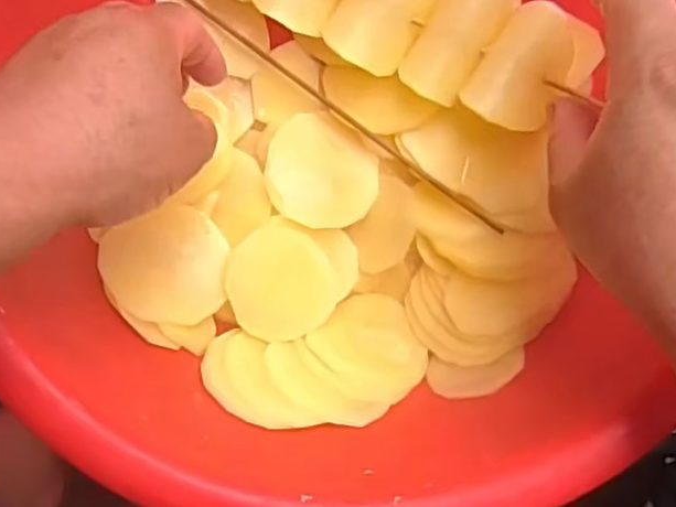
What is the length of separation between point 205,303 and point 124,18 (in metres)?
0.155

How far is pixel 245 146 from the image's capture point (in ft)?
1.263

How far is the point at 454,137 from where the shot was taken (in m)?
0.372

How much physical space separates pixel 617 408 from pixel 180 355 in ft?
0.652

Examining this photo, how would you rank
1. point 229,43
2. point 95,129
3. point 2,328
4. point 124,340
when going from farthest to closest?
point 229,43, point 124,340, point 2,328, point 95,129

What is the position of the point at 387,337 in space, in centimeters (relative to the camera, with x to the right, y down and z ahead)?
(2.6, 4.4, 38.1)

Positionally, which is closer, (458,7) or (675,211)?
(675,211)

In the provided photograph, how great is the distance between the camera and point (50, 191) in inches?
8.75

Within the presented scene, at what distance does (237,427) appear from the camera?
1.083ft

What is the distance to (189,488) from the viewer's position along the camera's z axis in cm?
28.7

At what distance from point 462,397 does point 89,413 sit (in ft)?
0.572

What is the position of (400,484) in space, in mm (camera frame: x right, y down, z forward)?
(26, 97, 308)

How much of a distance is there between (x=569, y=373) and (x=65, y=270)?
0.235 metres

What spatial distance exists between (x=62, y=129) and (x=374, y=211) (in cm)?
19.2

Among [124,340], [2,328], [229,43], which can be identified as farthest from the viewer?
[229,43]

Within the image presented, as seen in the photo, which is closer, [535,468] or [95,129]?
[95,129]

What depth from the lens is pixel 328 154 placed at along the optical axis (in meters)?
0.379

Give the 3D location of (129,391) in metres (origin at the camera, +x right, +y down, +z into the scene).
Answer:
(-0.091, 0.060, 0.313)

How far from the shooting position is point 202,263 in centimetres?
36.9

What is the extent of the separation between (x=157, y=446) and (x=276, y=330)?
0.098 meters

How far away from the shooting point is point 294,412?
0.345m

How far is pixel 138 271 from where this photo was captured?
0.356m

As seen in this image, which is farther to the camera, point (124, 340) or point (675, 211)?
point (124, 340)
